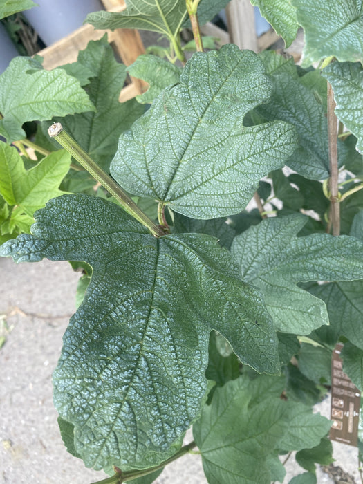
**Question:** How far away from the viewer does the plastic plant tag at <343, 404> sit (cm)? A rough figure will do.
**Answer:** Estimated at 46 centimeters.

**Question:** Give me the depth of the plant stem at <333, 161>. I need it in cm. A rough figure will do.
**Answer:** 38 centimeters from the camera.

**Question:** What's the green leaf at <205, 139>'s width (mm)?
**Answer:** 70 millimeters, roughly.

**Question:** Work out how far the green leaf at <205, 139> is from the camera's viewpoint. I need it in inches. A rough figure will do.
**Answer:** About 13 inches from the camera.

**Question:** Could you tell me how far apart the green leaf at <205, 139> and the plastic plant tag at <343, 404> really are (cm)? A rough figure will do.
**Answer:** About 23 centimeters apart.

